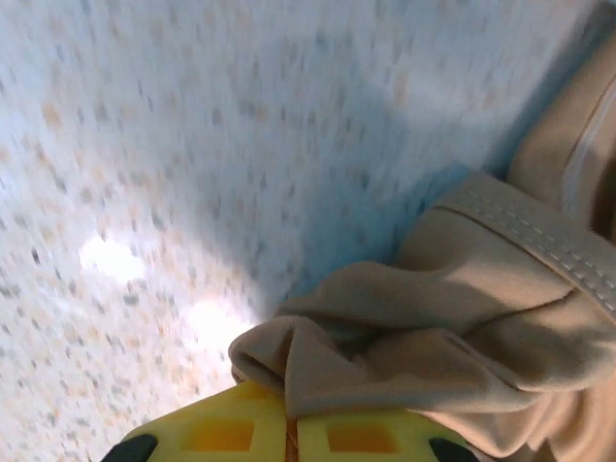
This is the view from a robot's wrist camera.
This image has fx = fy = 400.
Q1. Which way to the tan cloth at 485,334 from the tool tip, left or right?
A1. Right.

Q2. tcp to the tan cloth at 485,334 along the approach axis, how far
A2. About 7 millimetres.

